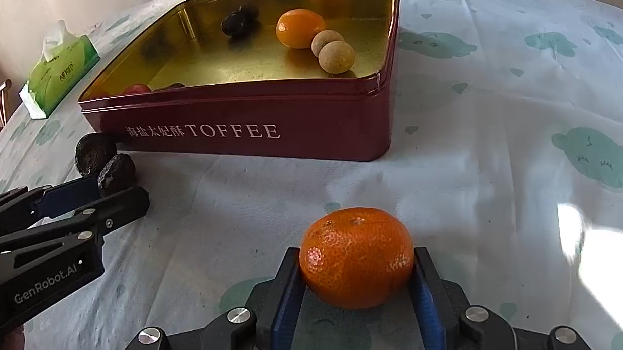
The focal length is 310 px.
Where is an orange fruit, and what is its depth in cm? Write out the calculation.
Position in the image: (356, 254)
Edge pixels: (299, 258), (413, 258)
Apparent size = 413 − 299 = 114 px
True size ≈ 3.8 cm
Distance = focal length × true size ÷ apparent size = 310 × 3.8 ÷ 114 = 10.3 cm
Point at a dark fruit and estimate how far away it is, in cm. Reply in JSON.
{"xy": [119, 175], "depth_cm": 15.1}
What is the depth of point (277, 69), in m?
0.227
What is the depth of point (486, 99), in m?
0.185
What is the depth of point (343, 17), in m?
0.269
